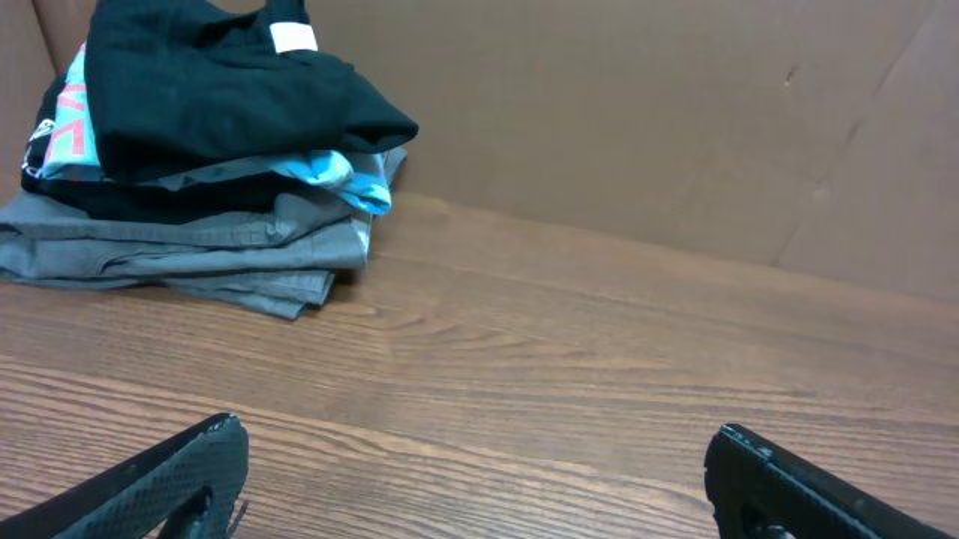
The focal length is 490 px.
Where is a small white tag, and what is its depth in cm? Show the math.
Pixel: (294, 38)
Endpoints: (274, 38), (314, 35)
Size in the image = √((314 - 274)² + (38 - 35)²) = 40 px
Physical size ≈ 3.4 cm
Distance from the camera = focal length × physical size / size in the image = 490 × 3.4 / 40 = 41.6 cm
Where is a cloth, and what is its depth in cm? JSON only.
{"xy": [204, 102], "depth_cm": 31.5}
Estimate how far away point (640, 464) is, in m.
0.31
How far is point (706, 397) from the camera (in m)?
0.38
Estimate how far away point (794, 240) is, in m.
0.61
